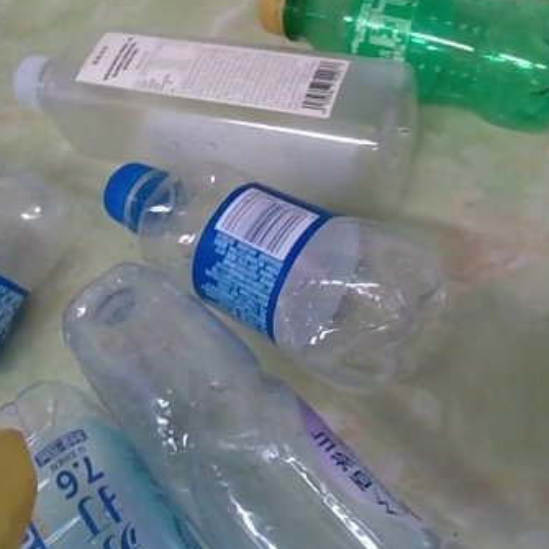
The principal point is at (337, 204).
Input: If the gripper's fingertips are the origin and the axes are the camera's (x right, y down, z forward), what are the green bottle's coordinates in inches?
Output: (2.6, -4.0, 7.3)
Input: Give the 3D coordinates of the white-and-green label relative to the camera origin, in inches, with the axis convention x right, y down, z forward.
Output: (0.9, -3.5, 11.4)
